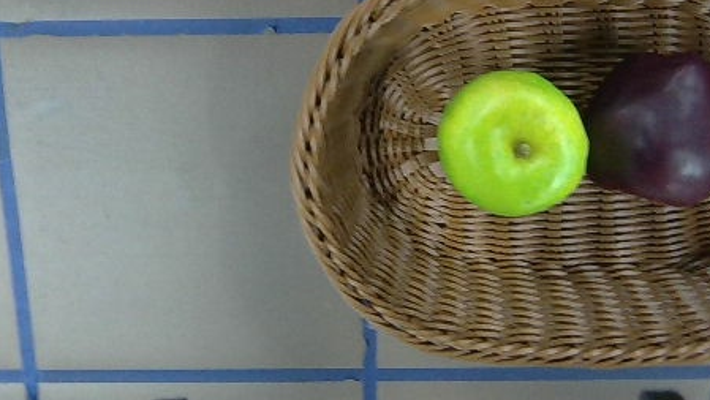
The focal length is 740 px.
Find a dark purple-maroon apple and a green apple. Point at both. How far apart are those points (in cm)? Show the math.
Dark purple-maroon apple: pixel (660, 127), depth: about 38.6 cm
Green apple: pixel (513, 139), depth: about 38.6 cm
Difference across the image: about 7.7 cm
Depth difference = 38.6 - 38.6 = 0.0 cm
Total distance = sqrt(difference across the image^2 + depth difference^2) = sqrt(7.7^2 + 0.0^2) = 7.7 cm
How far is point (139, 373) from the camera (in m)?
0.511
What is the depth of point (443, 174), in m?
0.461
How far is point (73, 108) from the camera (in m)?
0.472
